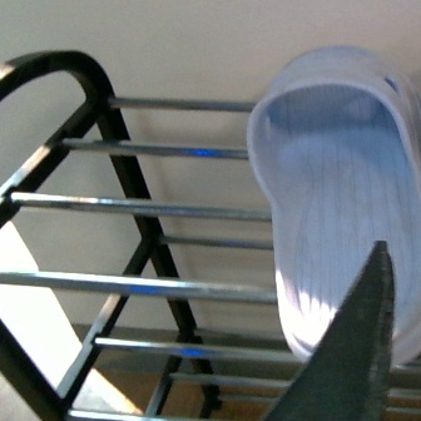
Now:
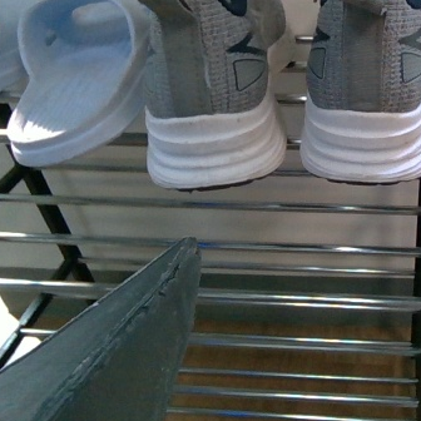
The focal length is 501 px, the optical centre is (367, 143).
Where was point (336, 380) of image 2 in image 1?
out of view
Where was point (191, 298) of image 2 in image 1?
on the gripper
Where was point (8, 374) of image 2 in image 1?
on the gripper
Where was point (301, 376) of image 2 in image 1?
out of view
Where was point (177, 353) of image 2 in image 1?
on the gripper
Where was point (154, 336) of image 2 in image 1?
on the gripper
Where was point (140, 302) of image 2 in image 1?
on the gripper
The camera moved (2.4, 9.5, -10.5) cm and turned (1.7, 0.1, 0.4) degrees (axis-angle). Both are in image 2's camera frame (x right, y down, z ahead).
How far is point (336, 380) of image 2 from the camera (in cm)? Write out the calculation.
Same point in image 1: out of view, so can't triangulate
Depth by eye ≈ 68.9 cm
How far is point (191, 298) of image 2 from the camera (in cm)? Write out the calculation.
Same point in image 1: it moves with the camera, so can't triangulate
Depth by eye ≈ 9.4 cm
